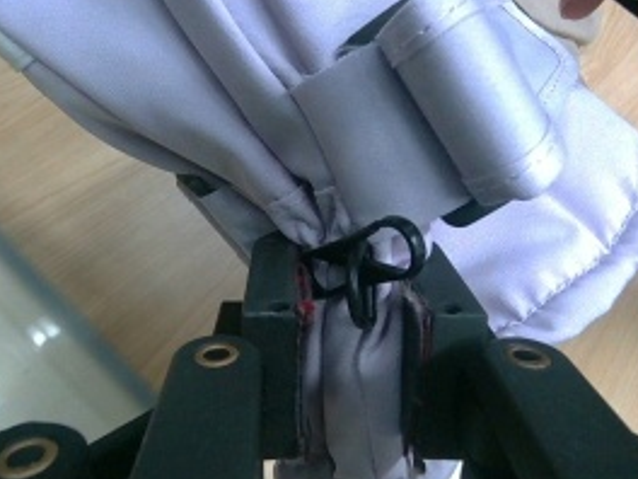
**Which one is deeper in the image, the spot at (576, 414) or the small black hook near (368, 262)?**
the small black hook near (368, 262)

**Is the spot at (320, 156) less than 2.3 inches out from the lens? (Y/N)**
N

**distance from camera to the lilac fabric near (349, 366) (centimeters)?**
8.9 centimeters

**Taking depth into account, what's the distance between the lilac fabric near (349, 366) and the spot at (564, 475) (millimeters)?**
41 millimeters

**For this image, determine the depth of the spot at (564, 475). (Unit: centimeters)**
5.3 centimeters

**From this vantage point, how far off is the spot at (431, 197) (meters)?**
0.089 meters

